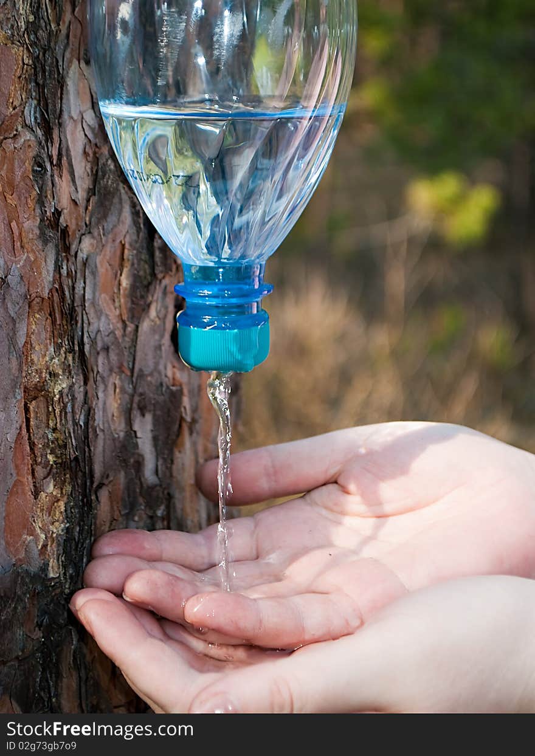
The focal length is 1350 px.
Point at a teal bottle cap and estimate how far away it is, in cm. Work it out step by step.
Pixel: (224, 347)
Opposite edges: (179, 347), (269, 347)
Size in pixels = 269 - 179 = 90 px
Actual size ≈ 3.0 cm
Distance from the camera = focal length * actual size / size in pixels = 1350 * 3.0 / 90 = 45.0 cm
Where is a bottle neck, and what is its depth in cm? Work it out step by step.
Pixel: (223, 318)
Opposite edges: (222, 372), (224, 265)
Size in pixels = sqrt((224 - 222)^2 + (372 - 265)^2) = 107 px
Actual size ≈ 3.5 cm
Distance from the camera = focal length * actual size / size in pixels = 1350 * 3.5 / 107 = 44.2 cm
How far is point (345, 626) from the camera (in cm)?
44.4
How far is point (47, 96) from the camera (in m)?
0.436
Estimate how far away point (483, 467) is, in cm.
49.8
